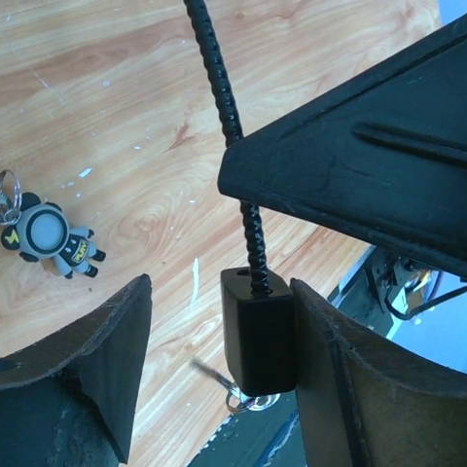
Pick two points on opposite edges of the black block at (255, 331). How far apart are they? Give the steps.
Actual span ≈ 2.0 cm
Edges: (225, 333), (293, 329)
Span in pixels = √((293 − 225)² + (333 − 329)²) = 68 px
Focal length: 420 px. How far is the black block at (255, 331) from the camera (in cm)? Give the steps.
Depth = focal length × actual span / span in pixels = 420 × 2.0 / 68 = 12.4 cm
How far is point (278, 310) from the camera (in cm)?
11.7
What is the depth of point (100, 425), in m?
0.089
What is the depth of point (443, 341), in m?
0.635
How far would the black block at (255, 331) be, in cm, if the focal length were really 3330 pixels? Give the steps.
Depth = focal length × actual span / span in pixels = 3330 × 2.0 / 68 = 97.9 cm
